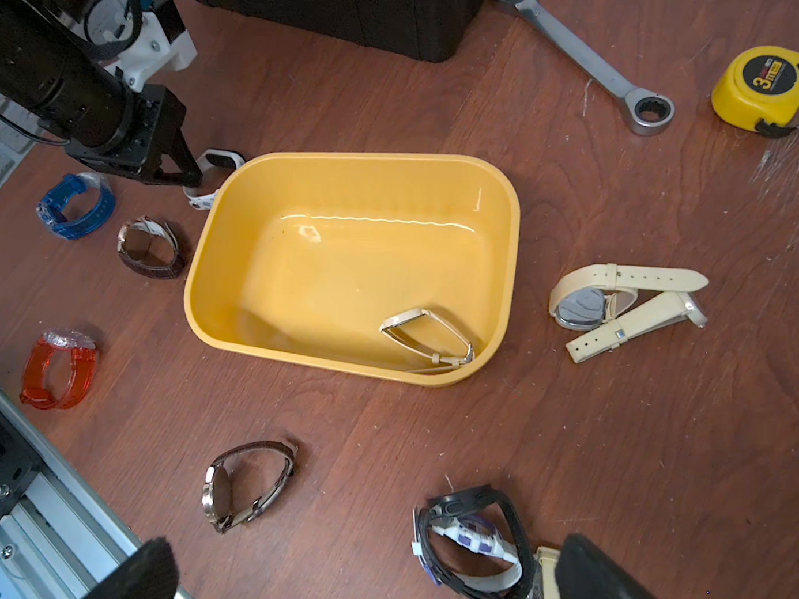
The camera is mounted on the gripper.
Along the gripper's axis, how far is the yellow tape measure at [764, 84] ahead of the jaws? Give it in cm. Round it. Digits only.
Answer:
28
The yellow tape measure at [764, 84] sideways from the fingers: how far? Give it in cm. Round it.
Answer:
30 right
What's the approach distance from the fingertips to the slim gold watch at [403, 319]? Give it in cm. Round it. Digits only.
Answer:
22
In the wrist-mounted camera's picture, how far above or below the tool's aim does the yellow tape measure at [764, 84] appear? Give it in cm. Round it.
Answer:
12 up
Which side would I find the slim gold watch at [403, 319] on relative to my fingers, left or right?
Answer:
right
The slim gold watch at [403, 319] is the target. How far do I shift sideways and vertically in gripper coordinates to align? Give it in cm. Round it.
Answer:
2 right; 4 down
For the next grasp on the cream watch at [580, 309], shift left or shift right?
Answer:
right
